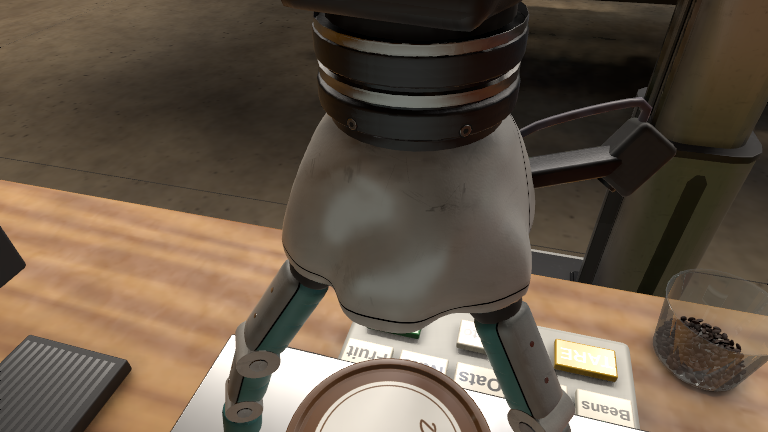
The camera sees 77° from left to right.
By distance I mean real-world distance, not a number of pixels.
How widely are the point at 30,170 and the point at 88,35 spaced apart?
2.23 metres

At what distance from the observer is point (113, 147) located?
272.6 centimetres

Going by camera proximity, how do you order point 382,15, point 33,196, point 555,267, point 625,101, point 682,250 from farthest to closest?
point 555,267 → point 682,250 → point 33,196 → point 625,101 → point 382,15

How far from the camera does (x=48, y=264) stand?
71.1cm

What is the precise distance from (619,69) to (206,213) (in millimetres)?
2966

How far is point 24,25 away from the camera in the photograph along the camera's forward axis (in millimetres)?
4452

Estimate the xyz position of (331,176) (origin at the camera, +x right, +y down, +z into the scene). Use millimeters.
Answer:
(-15, -12, 142)

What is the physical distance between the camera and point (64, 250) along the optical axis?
0.73 m

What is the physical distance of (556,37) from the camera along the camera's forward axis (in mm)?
3980

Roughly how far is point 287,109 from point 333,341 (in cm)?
265.0

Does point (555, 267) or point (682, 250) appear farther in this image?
point (555, 267)

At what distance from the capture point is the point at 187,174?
250.2 centimetres

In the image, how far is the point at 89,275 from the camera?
692mm

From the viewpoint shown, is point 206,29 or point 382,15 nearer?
point 382,15

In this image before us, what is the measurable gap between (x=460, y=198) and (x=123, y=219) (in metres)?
0.79

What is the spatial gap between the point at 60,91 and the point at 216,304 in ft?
11.40

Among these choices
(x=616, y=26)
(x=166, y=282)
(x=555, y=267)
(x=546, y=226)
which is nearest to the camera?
(x=166, y=282)

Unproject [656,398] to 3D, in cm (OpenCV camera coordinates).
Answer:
(29.9, 20.0, 53.2)

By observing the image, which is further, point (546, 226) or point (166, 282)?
point (546, 226)

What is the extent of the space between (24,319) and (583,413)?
0.68 meters

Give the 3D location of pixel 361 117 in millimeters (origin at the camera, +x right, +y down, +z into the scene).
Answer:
(-6, -26, 126)

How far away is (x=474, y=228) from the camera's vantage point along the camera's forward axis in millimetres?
135

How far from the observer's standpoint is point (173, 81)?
11.216ft
